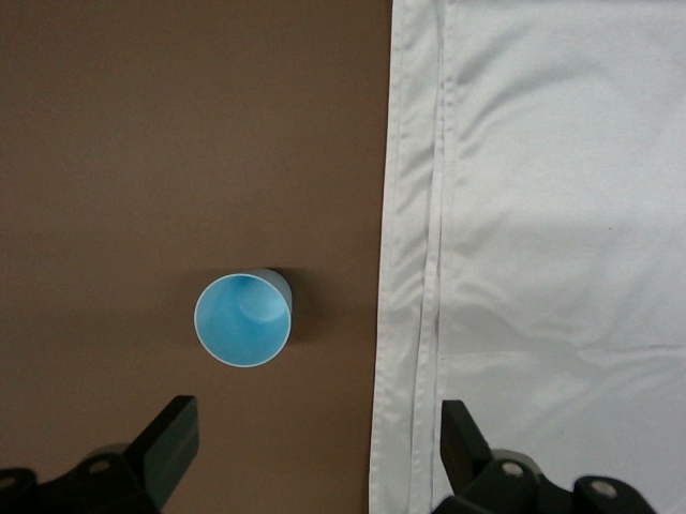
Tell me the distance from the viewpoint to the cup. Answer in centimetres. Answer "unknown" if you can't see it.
40.0

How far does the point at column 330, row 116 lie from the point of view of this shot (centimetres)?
38.3

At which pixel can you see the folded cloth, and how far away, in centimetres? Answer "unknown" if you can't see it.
column 558, row 269, 40.1cm

